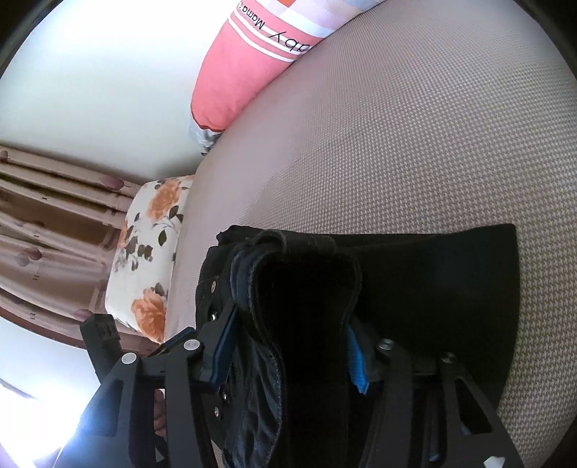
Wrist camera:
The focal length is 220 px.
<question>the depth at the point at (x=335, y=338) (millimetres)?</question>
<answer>Around 94 millimetres</answer>
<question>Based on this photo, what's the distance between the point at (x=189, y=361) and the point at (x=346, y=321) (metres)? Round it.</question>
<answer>Around 0.07 metres</answer>
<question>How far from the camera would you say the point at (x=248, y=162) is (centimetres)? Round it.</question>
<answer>Around 31 centimetres</answer>
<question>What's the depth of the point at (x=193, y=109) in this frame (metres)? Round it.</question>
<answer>Around 0.45 metres</answer>
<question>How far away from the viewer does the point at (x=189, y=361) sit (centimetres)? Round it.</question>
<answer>Around 7 centimetres</answer>
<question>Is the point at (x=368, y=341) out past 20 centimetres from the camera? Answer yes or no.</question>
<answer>No</answer>
